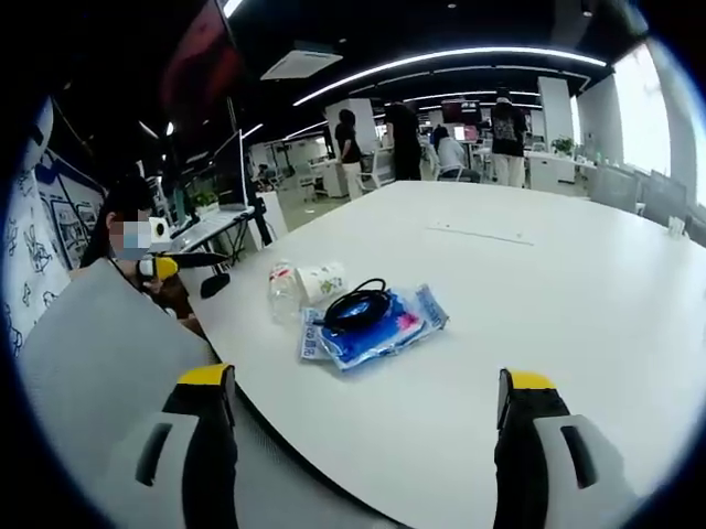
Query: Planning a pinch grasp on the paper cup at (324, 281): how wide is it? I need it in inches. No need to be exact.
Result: 2 inches.
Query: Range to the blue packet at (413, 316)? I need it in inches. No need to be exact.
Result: 13 inches.
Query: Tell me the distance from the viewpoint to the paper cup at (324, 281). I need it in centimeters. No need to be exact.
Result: 39 centimeters.
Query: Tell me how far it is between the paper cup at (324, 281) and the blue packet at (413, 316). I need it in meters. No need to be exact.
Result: 0.16 meters.
